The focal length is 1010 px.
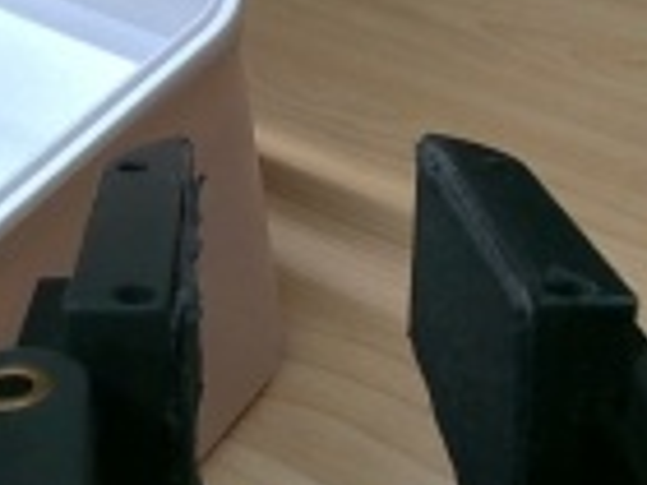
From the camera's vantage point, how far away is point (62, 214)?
0.607 feet

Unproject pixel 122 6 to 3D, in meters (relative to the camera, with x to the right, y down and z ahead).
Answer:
(-0.051, -0.059, 0.244)

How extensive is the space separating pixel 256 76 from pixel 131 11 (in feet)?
0.508

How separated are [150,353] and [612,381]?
33 millimetres

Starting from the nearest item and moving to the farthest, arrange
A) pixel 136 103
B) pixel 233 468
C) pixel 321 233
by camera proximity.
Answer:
pixel 136 103
pixel 233 468
pixel 321 233

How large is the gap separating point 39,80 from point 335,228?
130 mm

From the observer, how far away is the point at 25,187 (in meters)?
0.175

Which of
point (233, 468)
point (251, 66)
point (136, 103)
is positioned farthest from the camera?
point (251, 66)

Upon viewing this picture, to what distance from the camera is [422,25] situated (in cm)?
40.7

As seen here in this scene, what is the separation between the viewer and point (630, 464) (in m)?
0.072

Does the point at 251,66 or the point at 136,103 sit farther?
the point at 251,66

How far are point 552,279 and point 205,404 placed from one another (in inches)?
8.01

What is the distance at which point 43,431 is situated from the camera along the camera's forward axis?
6.4cm

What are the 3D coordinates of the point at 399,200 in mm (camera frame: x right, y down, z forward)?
(25, -15, 344)

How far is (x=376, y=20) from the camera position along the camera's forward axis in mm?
411

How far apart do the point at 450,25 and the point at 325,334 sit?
0.158 meters

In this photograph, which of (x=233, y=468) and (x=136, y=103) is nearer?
(x=136, y=103)

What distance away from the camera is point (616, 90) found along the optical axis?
37.2cm

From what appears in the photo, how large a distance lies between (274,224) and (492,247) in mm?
263

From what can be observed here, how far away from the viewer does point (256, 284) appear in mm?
267

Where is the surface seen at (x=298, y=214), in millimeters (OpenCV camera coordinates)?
(-10, -10, 344)

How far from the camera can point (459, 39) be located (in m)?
0.399
